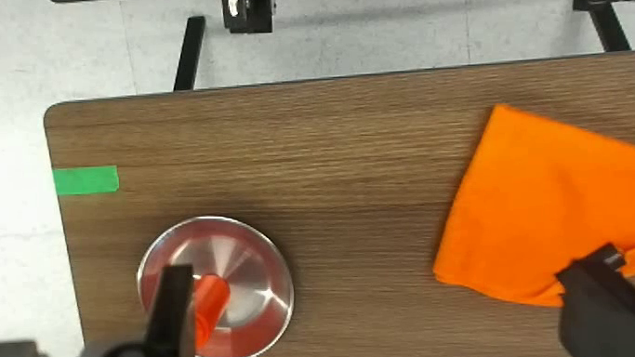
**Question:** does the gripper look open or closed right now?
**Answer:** it looks open, with the dark fingers spread wide apart on either side of the view.

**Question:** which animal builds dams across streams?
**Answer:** a beaver

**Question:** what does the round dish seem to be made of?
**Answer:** it looks like shiny metal, probably stainless steel.

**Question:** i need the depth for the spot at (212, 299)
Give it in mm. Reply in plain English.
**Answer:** From the viewpoint of this photo, the spot at (212, 299) is 575 mm away.

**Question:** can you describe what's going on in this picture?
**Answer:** a wood-grain table is seen from above, with a shiny round dish holding a red-orange object on the left and a folded orange cloth on the right. there's a strip of green tape near the table's left edge, and a pale floor with some black metal legs shows beyond it. dark gripper parts poke in at the bottom corners.

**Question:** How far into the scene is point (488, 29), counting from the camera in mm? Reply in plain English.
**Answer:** Measured from the camera, point (488, 29) is 1210 mm away.

